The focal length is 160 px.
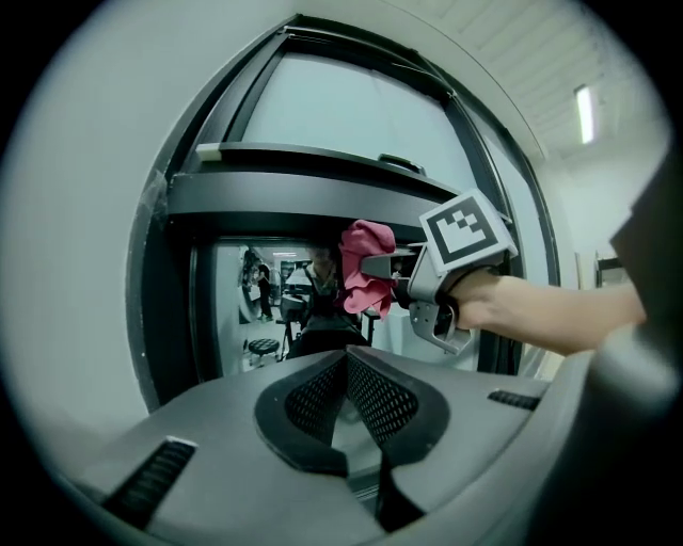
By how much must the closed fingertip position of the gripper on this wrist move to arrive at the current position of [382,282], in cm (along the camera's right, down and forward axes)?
(5.3, -3.6, 13.2)

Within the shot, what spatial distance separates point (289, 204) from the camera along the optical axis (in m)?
0.189

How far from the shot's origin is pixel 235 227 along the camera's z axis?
0.208 meters

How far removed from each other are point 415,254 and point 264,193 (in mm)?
200

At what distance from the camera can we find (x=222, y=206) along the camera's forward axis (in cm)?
16.4

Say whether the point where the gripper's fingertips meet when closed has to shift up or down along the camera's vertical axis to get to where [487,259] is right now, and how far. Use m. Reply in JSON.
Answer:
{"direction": "up", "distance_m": 0.064}

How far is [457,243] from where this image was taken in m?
0.129

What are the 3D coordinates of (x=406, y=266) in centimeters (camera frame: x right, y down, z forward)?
(8.0, -0.6, 19.6)

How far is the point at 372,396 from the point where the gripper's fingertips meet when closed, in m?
0.039

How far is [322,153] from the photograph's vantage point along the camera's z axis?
0.194 m

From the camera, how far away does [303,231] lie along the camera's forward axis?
249mm

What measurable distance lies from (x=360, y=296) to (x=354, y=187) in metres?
0.174

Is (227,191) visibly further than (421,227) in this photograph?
No

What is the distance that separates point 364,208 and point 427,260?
0.117 metres

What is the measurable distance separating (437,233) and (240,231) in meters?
0.268

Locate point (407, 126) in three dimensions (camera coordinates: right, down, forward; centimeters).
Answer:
(20.7, -46.6, 39.2)

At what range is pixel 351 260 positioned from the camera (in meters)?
0.273

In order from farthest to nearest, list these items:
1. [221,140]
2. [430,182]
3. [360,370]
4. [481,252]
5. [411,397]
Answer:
1. [430,182]
2. [221,140]
3. [481,252]
4. [360,370]
5. [411,397]

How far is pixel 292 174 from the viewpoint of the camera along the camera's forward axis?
19.6 centimetres

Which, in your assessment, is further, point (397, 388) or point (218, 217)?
point (218, 217)

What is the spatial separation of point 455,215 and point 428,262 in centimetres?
5.4

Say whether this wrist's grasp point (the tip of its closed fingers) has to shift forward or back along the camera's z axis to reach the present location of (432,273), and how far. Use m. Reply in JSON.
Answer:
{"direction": "forward", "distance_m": 0.039}

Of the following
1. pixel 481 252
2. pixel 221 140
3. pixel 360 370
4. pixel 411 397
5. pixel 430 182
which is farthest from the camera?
pixel 430 182

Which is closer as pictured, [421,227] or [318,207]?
[318,207]

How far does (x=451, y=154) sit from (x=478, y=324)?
0.643 m

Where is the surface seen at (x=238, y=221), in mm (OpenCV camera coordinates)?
(-141, -67, 191)

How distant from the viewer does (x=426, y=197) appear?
0.262 m
